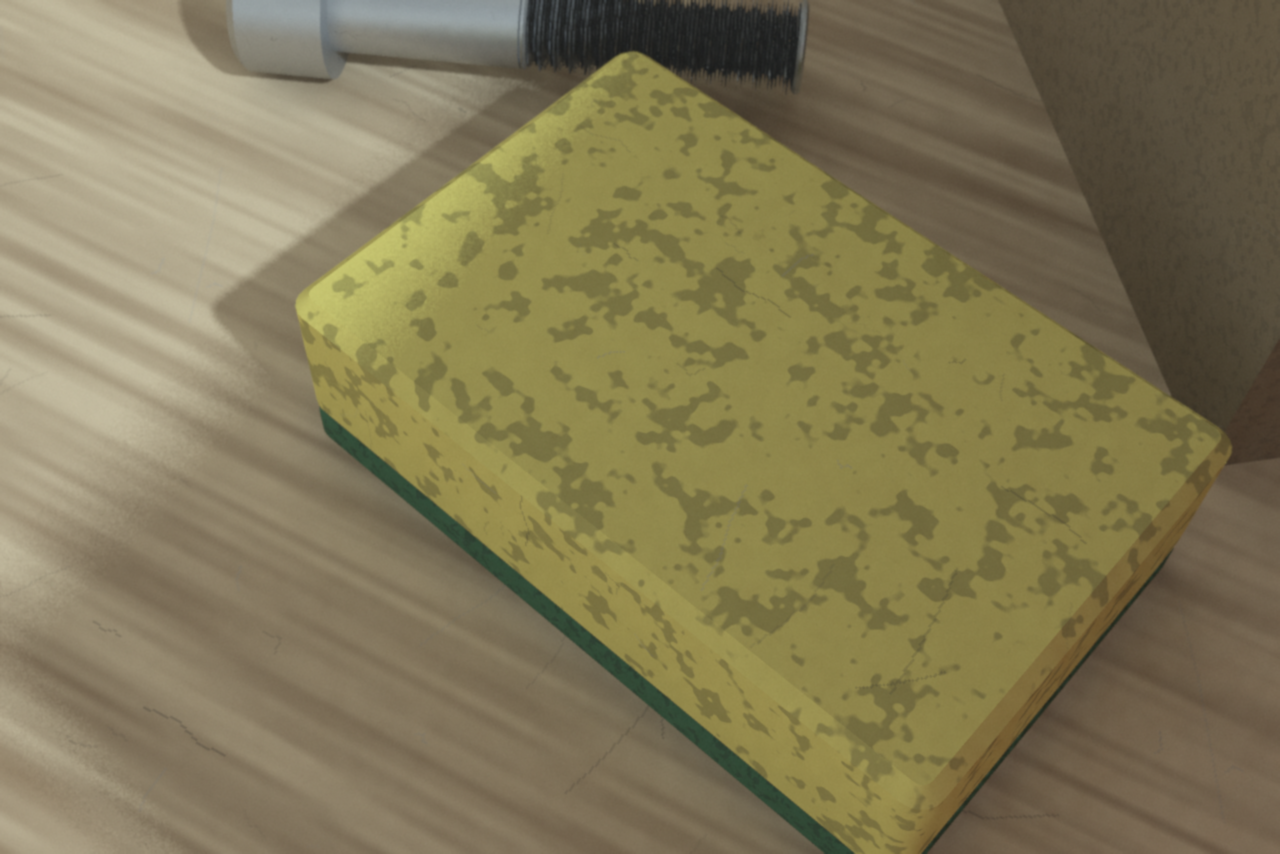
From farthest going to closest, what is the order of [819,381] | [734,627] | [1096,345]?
[1096,345]
[819,381]
[734,627]

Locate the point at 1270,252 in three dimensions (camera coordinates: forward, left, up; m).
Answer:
(0.212, -0.083, 0.023)

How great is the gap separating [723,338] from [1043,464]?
0.043 meters

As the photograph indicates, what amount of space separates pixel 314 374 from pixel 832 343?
7.1 centimetres

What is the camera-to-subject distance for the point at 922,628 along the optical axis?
18.8cm

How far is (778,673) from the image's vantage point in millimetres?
184

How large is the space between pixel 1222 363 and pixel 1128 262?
0.032m

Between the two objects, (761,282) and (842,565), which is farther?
(761,282)

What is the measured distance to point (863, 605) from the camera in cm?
18.9

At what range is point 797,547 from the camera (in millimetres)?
193

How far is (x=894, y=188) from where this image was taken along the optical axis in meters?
0.268

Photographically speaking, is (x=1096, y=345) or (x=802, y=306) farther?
(x=1096, y=345)

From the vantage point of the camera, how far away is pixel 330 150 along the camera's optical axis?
269 millimetres

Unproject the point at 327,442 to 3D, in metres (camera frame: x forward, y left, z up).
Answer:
(0.237, 0.046, -0.002)

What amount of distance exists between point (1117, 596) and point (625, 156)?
8.9cm

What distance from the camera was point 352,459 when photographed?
235 millimetres

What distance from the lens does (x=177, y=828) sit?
203mm
